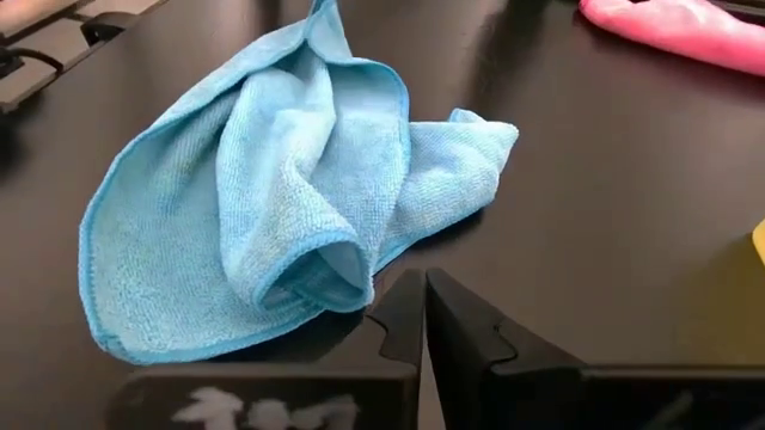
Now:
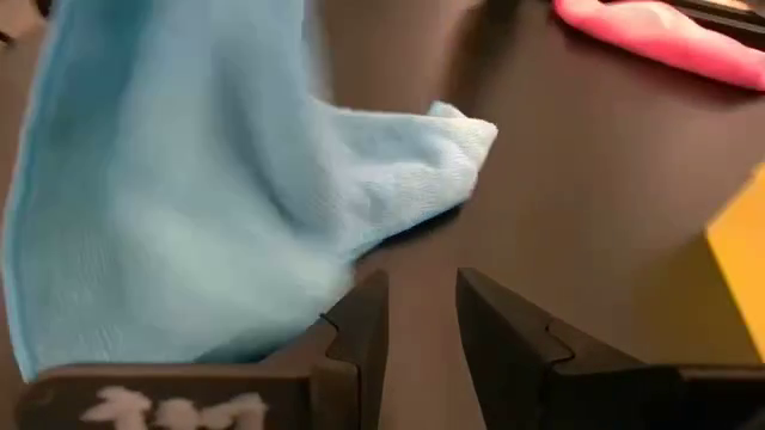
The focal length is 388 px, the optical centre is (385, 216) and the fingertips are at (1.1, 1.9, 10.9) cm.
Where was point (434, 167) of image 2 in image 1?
[454, 173]
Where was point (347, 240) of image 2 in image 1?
[377, 245]
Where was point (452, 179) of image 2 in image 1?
[472, 184]
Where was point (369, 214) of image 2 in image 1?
[395, 220]
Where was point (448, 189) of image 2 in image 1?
[469, 193]
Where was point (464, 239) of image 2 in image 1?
[489, 243]
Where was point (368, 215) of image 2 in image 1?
[394, 222]
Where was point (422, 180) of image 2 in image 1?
[442, 186]
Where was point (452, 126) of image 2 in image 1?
[472, 131]
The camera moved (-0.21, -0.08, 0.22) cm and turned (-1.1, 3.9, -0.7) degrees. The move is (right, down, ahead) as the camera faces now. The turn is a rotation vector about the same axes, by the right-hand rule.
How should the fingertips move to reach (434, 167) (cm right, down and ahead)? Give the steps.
Same point in image 1: (454, 173)
Lens distortion: small
Corrected for the turn = (454, 173) rotated by (1.1, -3.9, 0.7) degrees = (428, 167)
Shift in x = 428 - 434 = -6 px, too small to triangulate
Estimated depth: about 22.4 cm
Right of the camera = (x - centre x) * depth / focal length = (434 - 385) * 22.4 / 388 = 2.8 cm
Down from the camera = (y - centre y) * depth / focal length = (167 - 216) * 22.4 / 388 = -2.8 cm
From the fingertips = (right, down, depth) - fingertips = (2.8, -2.8, 22.4) - (1.1, 1.9, 10.9) = (1.7, -4.7, 11.5) cm
Between the fingers? no
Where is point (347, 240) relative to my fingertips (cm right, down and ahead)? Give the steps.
Same point in image 1: (377, 245)
Lens distortion: small
Corrected for the turn = (377, 245) rotated by (1.1, -3.9, 0.7) degrees = (350, 237)
Shift in x = 350 - 347 = 3 px, too small to triangulate
Estimated depth: about 20.0 cm
Right of the camera = (x - centre x) * depth / focal length = (347 - 385) * 20.0 / 388 = -2.0 cm
Down from the camera = (y - centre y) * depth / focal length = (240 - 216) * 20.0 / 388 = 1.2 cm
From the fingertips = (right, down, depth) - fingertips = (-2.0, 1.2, 20.0) - (1.1, 1.9, 10.9) = (-3.1, -0.7, 9.1) cm
Between the fingers? no
